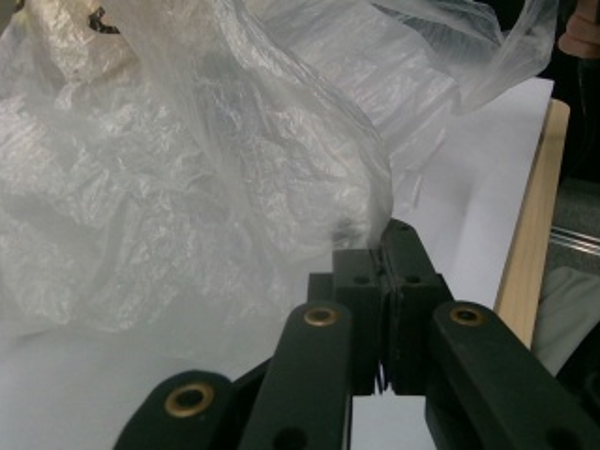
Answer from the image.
Estimate the camera's range to point (8, 415). A rough figure will do.
Answer: Depth: 8 inches.
Estimate the camera's range to point (77, 216). A rough figure will do.
Answer: Depth: 7 inches.
Estimate the camera's range to point (55, 205). A rough figure will do.
Answer: Depth: 7 inches.
Estimate the camera's range to point (557, 263). A rough figure will do.
Answer: Depth: 46 inches.
Estimate the camera's range to point (197, 319). A rough figure will do.
Answer: Depth: 7 inches.
